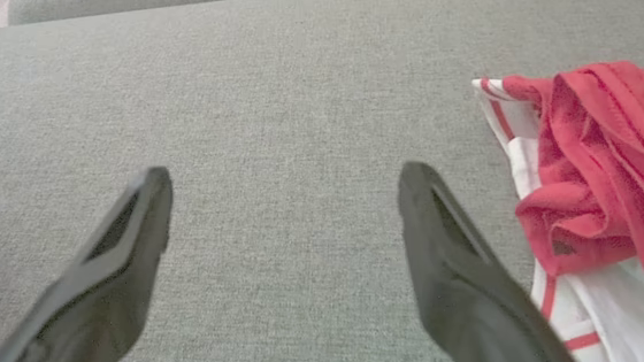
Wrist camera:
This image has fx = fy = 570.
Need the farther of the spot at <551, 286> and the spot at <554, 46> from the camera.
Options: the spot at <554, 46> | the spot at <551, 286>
the spot at <554, 46>
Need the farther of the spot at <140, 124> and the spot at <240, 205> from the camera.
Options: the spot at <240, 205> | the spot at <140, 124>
the spot at <140, 124>
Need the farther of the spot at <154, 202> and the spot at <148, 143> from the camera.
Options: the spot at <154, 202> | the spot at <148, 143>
the spot at <148, 143>
